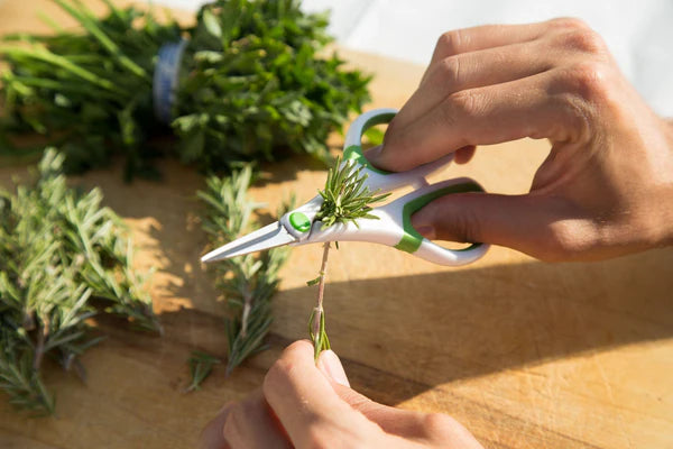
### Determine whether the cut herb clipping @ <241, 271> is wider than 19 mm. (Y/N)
Y

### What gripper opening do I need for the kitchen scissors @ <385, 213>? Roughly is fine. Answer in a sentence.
Measured across, the kitchen scissors @ <385, 213> comes to 61 mm.

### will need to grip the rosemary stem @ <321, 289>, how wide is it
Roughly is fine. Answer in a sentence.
The estimated width of the rosemary stem @ <321, 289> is 3 mm.

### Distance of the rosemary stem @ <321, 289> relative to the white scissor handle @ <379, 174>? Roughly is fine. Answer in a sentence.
The white scissor handle @ <379, 174> and the rosemary stem @ <321, 289> are 94 mm apart.

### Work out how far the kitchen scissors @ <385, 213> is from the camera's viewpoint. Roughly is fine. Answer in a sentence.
In this image, the depth of the kitchen scissors @ <385, 213> is roughly 448 mm.

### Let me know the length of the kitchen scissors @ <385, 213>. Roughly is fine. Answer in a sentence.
Judging from the image, the kitchen scissors @ <385, 213> is about 144 mm long.

